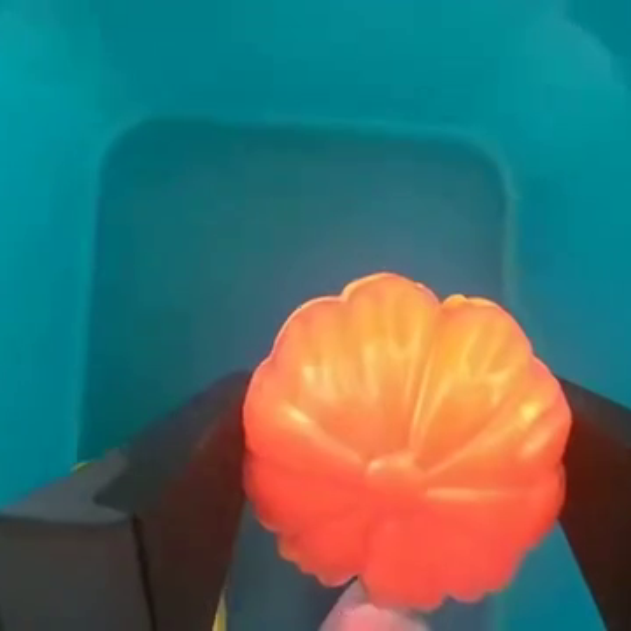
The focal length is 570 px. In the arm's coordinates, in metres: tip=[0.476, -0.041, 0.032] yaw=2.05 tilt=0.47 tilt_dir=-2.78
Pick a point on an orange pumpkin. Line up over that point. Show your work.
Orange pumpkin: at (409, 412)
Going straight down, the gripper lands at: (381, 411)
Offset right in the image ≈ 0.000 m
Offset up in the image ≈ 0.001 m
Image right, in the arm's axes = (cos(yaw), sin(yaw)) = (cos(2.05), sin(2.05)) = (-0.461, 0.887)
Image up, in the arm's axes = (-sin(yaw), cos(yaw)) = (-0.887, -0.461)
Move = offset right × image right + offset up × image up = 0.000 × (-0.461, 0.887) + 0.001 × (-0.887, -0.461) = (-0.001, 0.000) m
New position = tip + move = (0.476, -0.041) + (-0.001, 0.000) = (0.475, -0.041) m
Distance to move = √((-0.001)² + 0.000²) = 0.001 m
Already lined up (within 0.02 m)? 0.001 < 0.02, so yes
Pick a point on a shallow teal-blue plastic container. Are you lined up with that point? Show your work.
Shallow teal-blue plastic container: at (144, 165)
Going straight down, the gripper lands at: (381, 411)
Offset right in the image ≈ -0.055 m
Offset up in the image ≈ 0.060 m
Image right, in the arm's axes = (cos(yaw), sin(yaw)) = (cos(2.05), sin(2.05)) = (-0.461, 0.887)
Image up, in the arm's axes = (-sin(yaw), cos(yaw)) = (-0.887, -0.461)
Move = offset right × image right + offset up × image up = -0.055 × (-0.461, 0.887) + 0.060 × (-0.887, -0.461) = (-0.028, -0.076) m
New position = tip + move = (0.476, -0.041) + (-0.028, -0.076) = (0.448, -0.117) m
Distance to move = √((-0.028)² + (-0.076)²) = 0.081 m
Lined up (within 0.02 m)? 0.081 ≥ 0.02, so no
